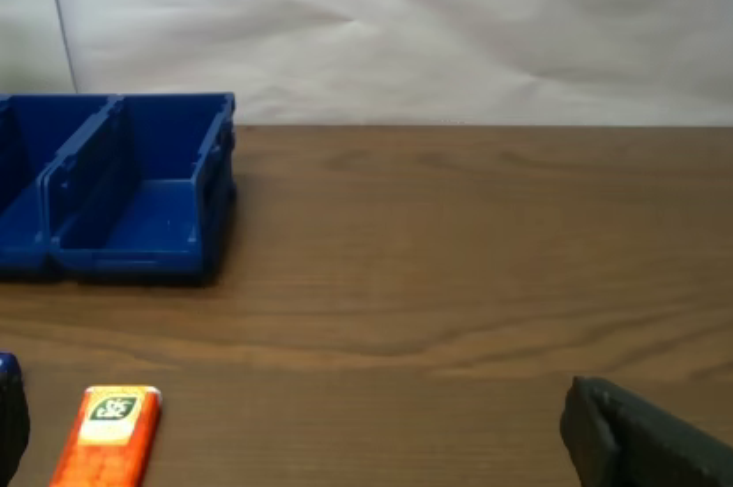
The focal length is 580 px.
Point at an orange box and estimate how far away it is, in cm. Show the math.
Position in the image: (98, 477)
Edge pixels: (68, 441), (145, 462)
Apparent size = √((145 - 68)² + (462 - 441)²) = 80 px
Actual size ≈ 3.7 cm
Depth = focal length · actual size / apparent size = 580 · 3.7 / 80 = 26.8 cm
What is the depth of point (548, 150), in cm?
55.9
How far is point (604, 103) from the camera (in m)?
0.582
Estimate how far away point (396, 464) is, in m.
0.272
